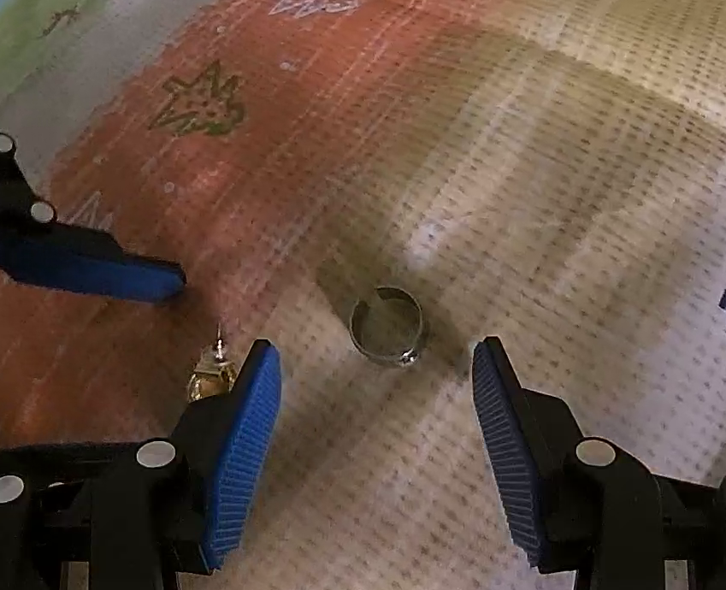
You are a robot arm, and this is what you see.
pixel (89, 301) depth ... 15.9 cm
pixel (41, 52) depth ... 21.6 cm
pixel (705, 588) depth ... 5.8 cm
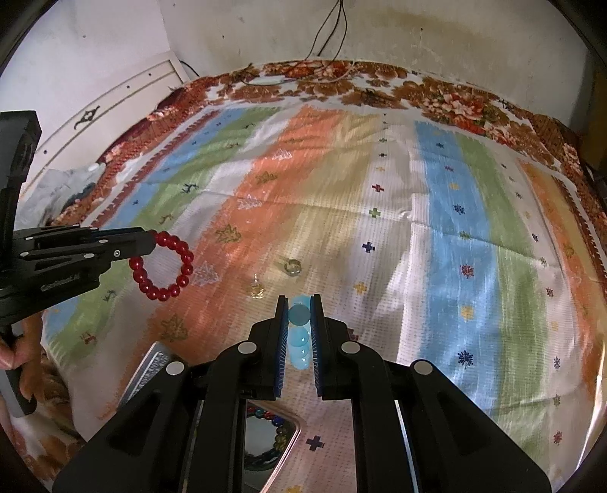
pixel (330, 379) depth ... 6.8 cm
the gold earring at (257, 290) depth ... 26.4 cm
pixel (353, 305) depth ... 24.6 cm
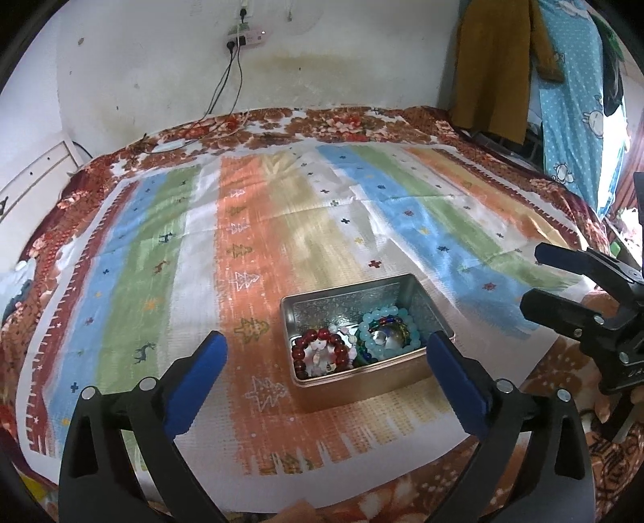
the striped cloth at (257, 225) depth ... 42.9 cm
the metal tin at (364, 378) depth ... 17.7 cm
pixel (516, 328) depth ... 25.4 cm
